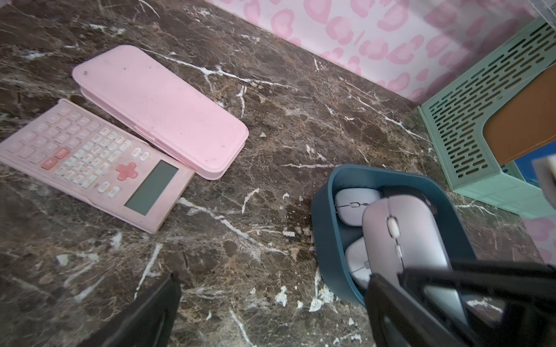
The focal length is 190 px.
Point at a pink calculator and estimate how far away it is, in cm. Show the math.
Location: (90, 162)
Edge pixels: (78, 198), (113, 124)
Size in pixels = sqrt((113 - 78)^2 + (198 - 124)^2) = 82 px
Real size ≈ 8.3 cm
Depth = focal length * real size / size in pixels = 190 * 8.3 / 82 = 19.2 cm
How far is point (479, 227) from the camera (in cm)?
43.4
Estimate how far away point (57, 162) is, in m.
0.190
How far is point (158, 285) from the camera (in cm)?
7.9
